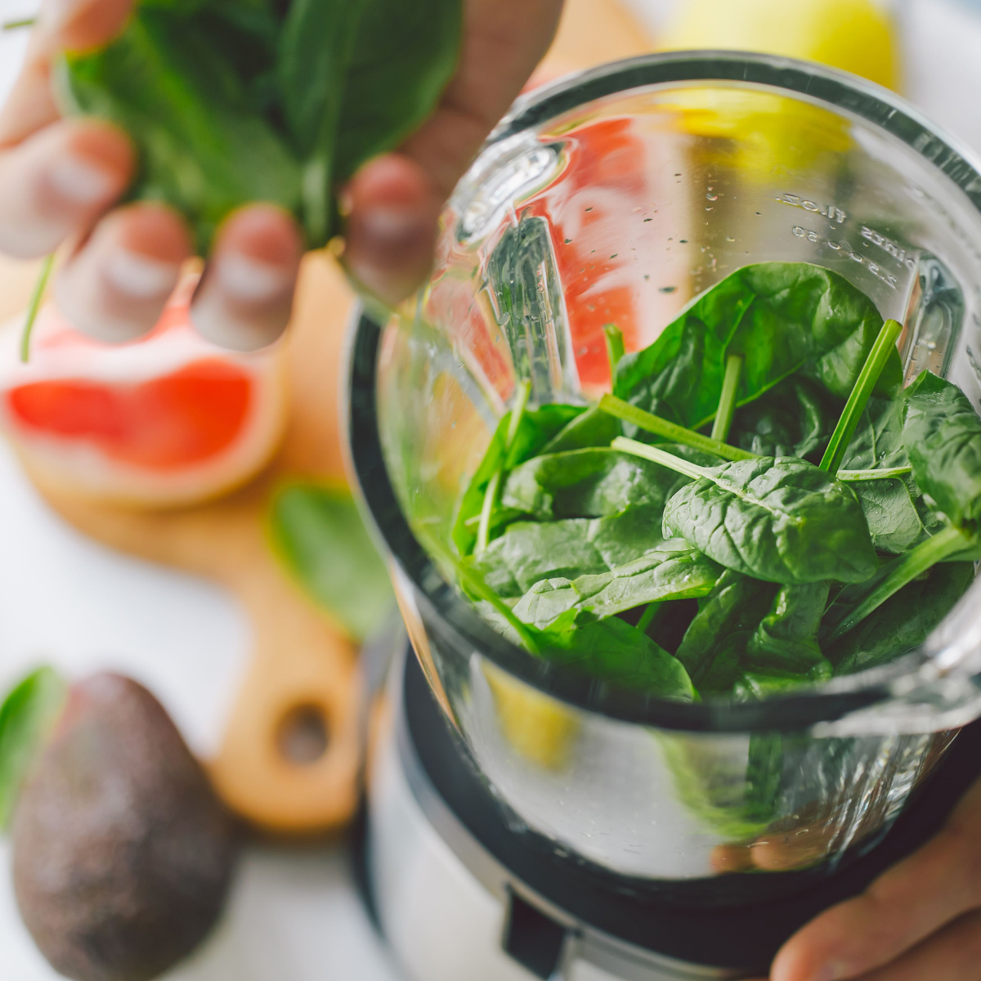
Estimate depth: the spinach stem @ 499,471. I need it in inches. roughly 12.8 inches
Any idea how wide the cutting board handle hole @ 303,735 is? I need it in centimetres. roughly 2.0 centimetres
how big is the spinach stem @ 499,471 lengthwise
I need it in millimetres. roughly 38 millimetres
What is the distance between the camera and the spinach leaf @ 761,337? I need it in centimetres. roughly 32.2 centimetres
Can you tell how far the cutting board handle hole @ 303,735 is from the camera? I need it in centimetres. roughly 47.5 centimetres
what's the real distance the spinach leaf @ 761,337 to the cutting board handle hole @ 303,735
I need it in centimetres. roughly 22.1 centimetres
